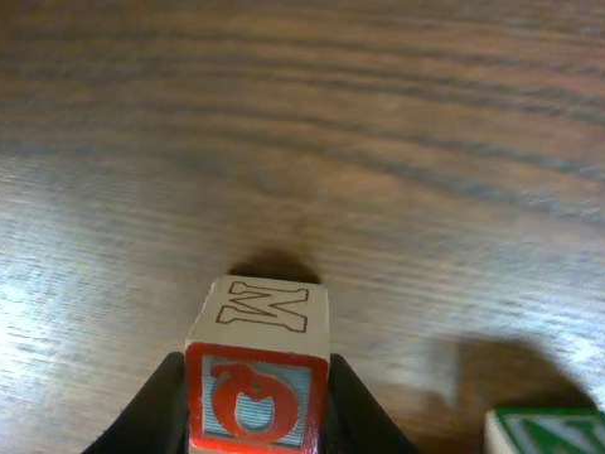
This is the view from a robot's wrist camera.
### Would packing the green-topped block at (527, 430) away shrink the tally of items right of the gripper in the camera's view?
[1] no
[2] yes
[2]

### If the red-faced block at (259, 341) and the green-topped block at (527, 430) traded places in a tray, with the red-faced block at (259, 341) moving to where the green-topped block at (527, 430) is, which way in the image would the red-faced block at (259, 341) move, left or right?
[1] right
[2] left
[1]

